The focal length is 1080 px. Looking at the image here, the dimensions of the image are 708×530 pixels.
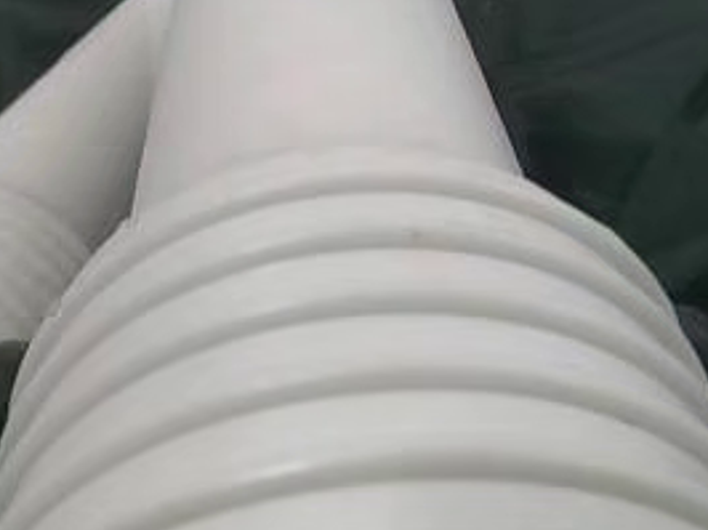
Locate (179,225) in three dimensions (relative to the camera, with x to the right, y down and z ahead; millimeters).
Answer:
(-10, -2, 64)

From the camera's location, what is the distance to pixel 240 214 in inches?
2.47

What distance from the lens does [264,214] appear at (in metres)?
0.062

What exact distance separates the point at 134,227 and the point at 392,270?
0.018 metres

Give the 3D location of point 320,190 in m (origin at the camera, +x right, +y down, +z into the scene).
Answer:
(-0.002, -0.004, 0.063)

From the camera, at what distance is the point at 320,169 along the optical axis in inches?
2.49

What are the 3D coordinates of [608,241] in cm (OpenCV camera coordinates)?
(1.6, -0.2, 6.9)

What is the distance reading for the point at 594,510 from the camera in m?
0.055

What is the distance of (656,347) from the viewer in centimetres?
6.4

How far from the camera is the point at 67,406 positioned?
5.9 cm

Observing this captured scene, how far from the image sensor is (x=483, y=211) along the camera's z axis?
0.210ft

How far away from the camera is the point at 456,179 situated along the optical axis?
6.4 centimetres

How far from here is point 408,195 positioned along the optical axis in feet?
0.206
